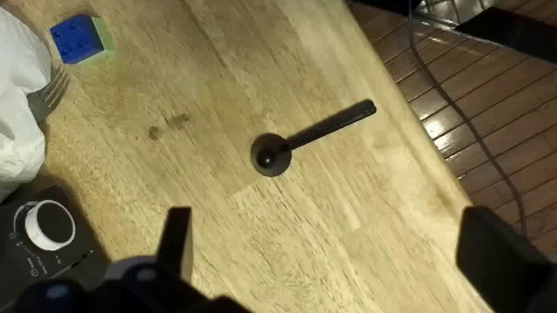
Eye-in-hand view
> How wide must the gripper open to fit around the blue-green block at x=77, y=40, in millimetres?
48 mm
> What's the depth of the black spoon at x=271, y=155 in this frame, in millimetres?
418 mm
> Estimate the camera's range to the blue-green block at x=77, y=40. Use millimetres.
417 mm
